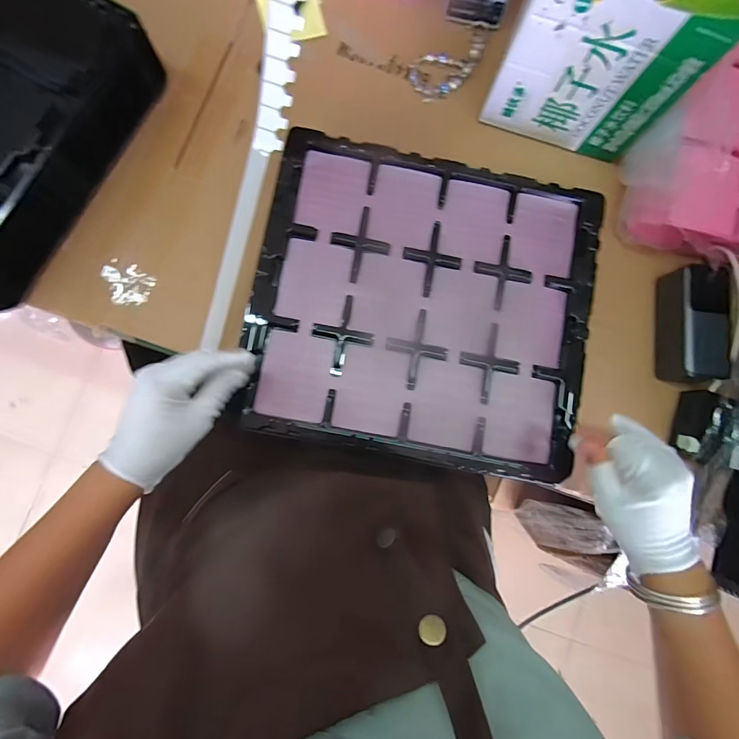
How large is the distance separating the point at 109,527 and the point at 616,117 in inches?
26.02

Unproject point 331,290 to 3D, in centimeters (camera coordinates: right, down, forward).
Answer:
(-4.2, -8.8, 44.6)

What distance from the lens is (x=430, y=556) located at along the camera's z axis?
29.2cm

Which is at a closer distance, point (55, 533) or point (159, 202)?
point (55, 533)

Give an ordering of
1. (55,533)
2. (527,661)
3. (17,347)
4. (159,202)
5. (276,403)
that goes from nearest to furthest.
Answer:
1. (527,661)
2. (55,533)
3. (276,403)
4. (159,202)
5. (17,347)

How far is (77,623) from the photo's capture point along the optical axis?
45.6 cm

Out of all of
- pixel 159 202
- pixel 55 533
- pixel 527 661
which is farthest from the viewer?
pixel 159 202

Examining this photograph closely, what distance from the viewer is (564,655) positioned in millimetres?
1240

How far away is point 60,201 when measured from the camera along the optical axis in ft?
1.42

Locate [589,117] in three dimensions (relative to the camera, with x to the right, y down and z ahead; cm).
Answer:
(25.2, -28.9, 46.1)

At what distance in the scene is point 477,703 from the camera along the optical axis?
0.20m

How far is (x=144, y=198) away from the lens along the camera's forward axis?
48.1 cm

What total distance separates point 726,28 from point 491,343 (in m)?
0.33

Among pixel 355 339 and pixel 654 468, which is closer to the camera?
pixel 654 468

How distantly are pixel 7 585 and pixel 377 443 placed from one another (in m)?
0.32

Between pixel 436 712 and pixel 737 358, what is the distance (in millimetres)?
507

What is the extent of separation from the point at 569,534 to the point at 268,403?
0.56 meters

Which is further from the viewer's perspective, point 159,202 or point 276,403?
point 159,202

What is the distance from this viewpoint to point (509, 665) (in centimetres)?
24.3

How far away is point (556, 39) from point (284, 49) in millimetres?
262

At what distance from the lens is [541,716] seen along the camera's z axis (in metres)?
0.23

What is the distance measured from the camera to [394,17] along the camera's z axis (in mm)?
509

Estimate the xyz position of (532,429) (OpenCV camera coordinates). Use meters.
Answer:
(0.178, 0.066, 0.438)
